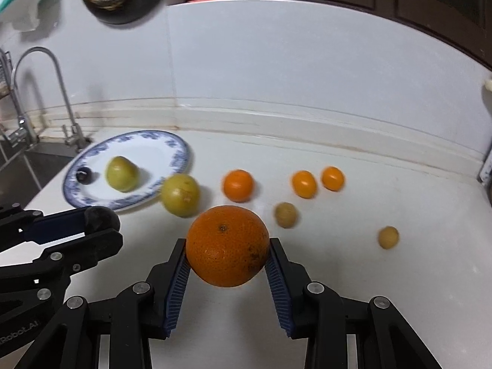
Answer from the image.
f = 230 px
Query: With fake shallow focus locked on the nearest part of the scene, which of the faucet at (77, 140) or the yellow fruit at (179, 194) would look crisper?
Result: the yellow fruit
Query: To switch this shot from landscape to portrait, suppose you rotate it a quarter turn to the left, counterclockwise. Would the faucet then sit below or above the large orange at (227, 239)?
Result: below
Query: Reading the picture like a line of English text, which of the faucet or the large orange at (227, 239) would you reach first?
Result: the faucet
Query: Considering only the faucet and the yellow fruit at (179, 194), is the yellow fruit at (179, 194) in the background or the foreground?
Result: the foreground
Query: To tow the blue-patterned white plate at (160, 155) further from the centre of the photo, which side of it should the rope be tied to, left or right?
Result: left
